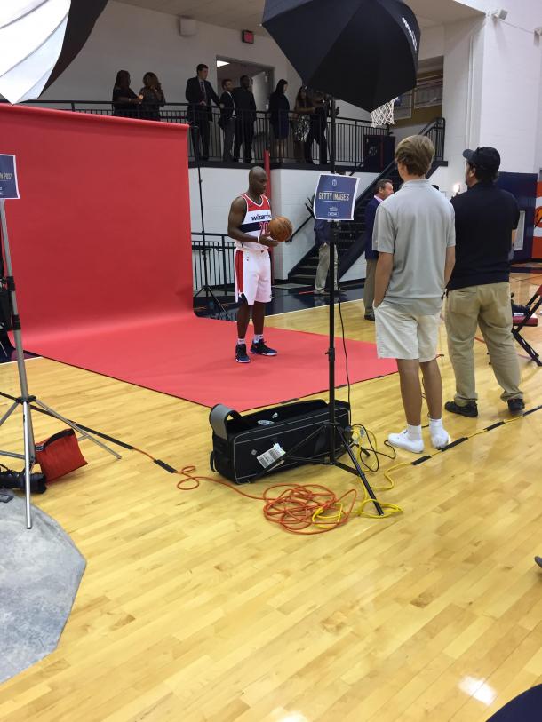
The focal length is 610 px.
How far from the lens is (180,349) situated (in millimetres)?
5949

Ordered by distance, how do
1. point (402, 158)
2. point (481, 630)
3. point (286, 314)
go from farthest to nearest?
1. point (286, 314)
2. point (402, 158)
3. point (481, 630)

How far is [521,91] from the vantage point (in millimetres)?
13953

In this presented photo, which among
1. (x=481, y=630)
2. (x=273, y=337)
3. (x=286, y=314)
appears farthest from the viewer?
(x=286, y=314)

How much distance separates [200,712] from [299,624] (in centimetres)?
46

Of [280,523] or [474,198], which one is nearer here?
[280,523]

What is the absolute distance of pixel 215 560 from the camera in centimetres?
238

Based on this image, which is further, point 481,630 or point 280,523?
point 280,523

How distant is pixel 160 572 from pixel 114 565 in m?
0.20

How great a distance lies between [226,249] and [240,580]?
9119 millimetres

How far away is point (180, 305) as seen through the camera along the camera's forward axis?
7.74 meters

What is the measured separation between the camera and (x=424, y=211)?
292cm

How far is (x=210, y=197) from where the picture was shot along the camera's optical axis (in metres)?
10.7

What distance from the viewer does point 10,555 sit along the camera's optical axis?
2377 millimetres

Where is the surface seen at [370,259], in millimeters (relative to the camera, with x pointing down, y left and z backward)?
(-1171, -1145, -6996)

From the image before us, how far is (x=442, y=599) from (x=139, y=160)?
20.3 ft

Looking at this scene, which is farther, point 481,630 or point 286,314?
point 286,314

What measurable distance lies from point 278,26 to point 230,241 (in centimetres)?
854

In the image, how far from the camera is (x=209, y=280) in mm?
10906

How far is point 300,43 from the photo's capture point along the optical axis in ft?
8.43

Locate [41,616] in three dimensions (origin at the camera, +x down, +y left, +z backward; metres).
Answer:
(0.86, 0.77, -2.03)

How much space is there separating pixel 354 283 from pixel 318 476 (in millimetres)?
9006

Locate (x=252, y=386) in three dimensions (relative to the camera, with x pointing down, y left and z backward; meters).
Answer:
(0.20, 0.14, -4.58)
